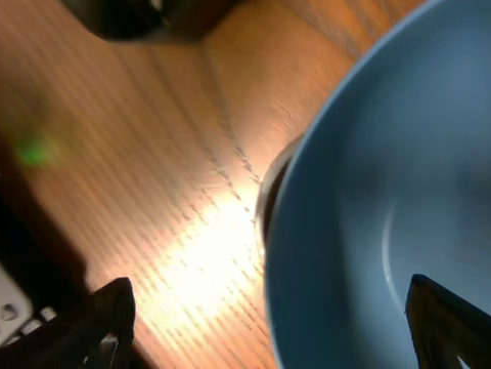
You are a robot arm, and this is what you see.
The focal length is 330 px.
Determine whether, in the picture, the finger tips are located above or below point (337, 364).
Above
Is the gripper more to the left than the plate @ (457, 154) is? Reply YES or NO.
YES
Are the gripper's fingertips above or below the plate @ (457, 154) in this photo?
Below
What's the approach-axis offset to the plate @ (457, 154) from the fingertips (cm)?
5.7 centimetres
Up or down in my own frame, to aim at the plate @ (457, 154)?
Up
